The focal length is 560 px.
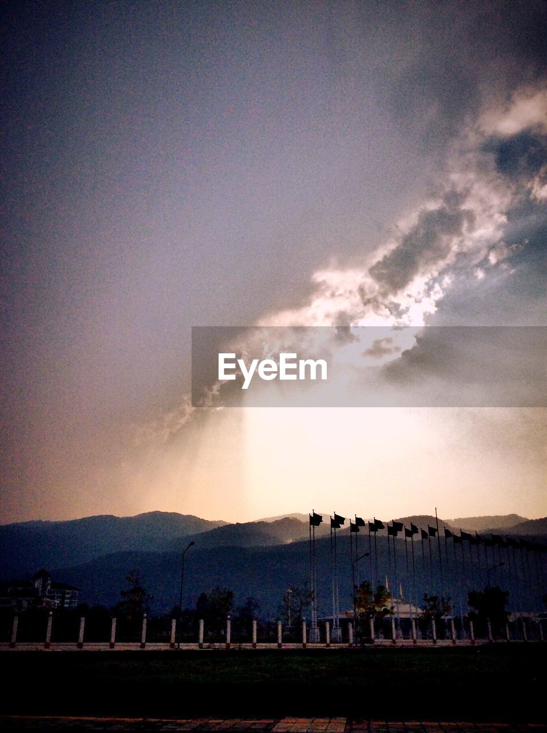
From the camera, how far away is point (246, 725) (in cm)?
770

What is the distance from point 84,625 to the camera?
3002 centimetres

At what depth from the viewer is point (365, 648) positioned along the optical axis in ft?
109

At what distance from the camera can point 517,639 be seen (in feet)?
212

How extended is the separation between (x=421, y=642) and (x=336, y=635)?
6.92 metres

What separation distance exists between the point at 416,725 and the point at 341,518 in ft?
152

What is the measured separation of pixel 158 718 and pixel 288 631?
35719mm

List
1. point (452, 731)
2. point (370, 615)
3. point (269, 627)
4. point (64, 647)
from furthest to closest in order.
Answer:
point (370, 615), point (269, 627), point (64, 647), point (452, 731)

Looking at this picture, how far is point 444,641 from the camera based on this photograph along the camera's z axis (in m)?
45.5

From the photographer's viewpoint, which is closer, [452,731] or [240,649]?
[452,731]

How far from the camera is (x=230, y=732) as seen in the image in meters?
7.21

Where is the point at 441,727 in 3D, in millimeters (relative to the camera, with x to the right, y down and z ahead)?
(2252, 4838, 7523)

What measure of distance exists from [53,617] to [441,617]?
192 feet

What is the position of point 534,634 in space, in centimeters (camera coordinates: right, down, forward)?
(3146, 3222, 6756)

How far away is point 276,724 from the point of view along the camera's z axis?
25.4 ft

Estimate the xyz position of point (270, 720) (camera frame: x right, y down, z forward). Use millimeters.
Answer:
(-46, 5122, 8133)

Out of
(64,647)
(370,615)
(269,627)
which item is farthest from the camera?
(370,615)

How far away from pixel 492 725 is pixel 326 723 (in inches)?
88.4

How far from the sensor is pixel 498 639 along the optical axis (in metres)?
57.8

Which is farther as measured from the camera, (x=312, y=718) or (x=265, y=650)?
(x=265, y=650)

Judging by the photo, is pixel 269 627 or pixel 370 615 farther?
pixel 370 615

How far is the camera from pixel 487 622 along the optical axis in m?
51.1

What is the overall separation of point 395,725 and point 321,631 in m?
39.2
